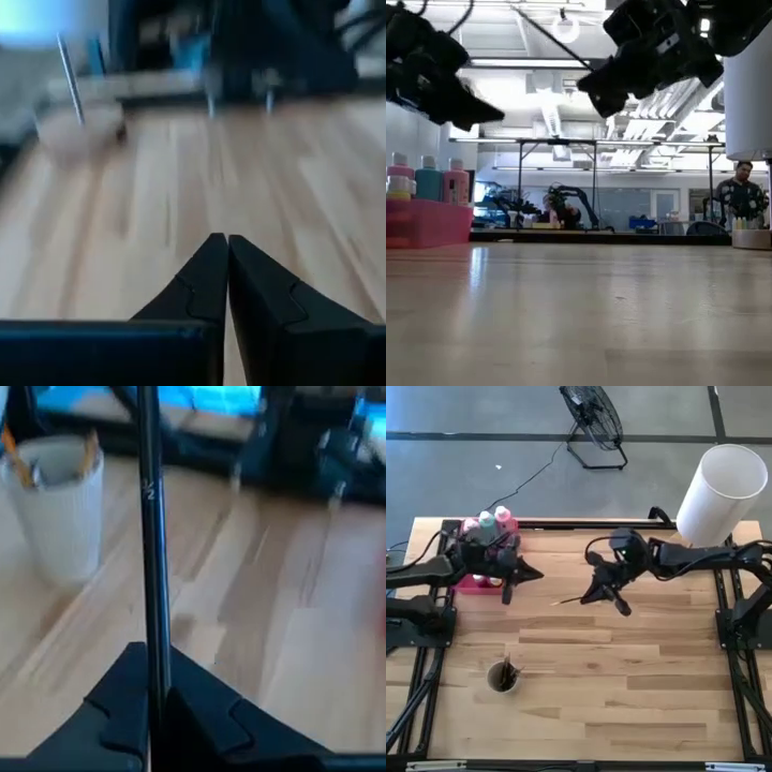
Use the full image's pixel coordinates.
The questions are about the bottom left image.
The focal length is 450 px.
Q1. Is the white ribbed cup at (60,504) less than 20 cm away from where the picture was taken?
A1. no

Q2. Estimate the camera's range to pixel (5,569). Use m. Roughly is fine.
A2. The depth is 0.41 m.

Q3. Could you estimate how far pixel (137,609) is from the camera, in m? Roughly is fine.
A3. 0.38 m or so.

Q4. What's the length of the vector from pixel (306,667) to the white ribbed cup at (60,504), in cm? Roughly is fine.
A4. Estimated: 22 cm.

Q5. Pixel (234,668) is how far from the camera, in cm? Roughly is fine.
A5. It's roughly 35 cm from the lens.

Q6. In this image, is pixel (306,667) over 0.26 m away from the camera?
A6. yes

